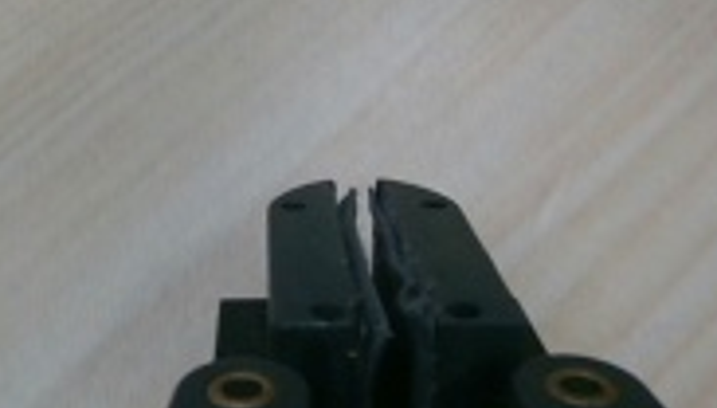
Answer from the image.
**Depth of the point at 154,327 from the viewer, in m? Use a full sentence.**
Looking through the camera, the point at 154,327 is about 0.113 m away.

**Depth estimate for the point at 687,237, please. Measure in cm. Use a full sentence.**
The distance between the lens and the point at 687,237 is 12.3 cm.

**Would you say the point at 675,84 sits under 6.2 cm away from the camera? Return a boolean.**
false

